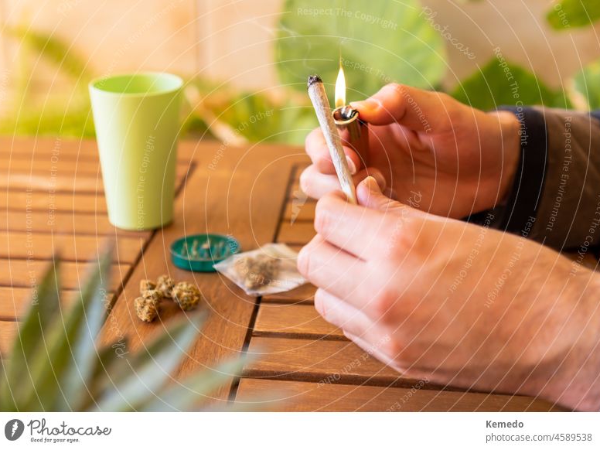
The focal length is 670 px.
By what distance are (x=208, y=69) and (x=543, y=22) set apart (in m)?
0.73

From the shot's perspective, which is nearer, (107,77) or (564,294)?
(564,294)

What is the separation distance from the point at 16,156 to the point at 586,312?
1.88 ft

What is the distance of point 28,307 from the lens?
42 centimetres

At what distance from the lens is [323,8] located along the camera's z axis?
1098 millimetres

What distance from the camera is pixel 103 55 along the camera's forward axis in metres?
1.59

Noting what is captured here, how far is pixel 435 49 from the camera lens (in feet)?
3.62

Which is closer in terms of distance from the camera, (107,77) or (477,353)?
(477,353)

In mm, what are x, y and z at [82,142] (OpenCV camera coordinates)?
(-239, -91, 738)

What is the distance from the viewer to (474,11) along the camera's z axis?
4.52 ft

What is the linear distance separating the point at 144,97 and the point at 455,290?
287 mm

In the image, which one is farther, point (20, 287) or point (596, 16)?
point (596, 16)

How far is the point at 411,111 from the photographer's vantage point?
0.53 meters

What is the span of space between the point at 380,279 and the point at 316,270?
5 centimetres

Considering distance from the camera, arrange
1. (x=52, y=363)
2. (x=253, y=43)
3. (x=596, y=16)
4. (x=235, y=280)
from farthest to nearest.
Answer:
1. (x=253, y=43)
2. (x=596, y=16)
3. (x=235, y=280)
4. (x=52, y=363)

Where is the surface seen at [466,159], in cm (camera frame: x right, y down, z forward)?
(14, -6, 57)

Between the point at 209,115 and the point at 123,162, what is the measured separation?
861 millimetres

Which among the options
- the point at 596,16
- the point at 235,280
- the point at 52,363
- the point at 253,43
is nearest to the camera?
the point at 52,363

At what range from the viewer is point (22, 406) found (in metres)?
0.35

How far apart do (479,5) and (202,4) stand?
0.57 m

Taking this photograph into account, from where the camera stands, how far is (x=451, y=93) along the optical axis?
125 cm

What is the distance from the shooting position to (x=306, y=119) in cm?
119

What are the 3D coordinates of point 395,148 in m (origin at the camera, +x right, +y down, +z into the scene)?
(0.08, -0.06, 0.57)
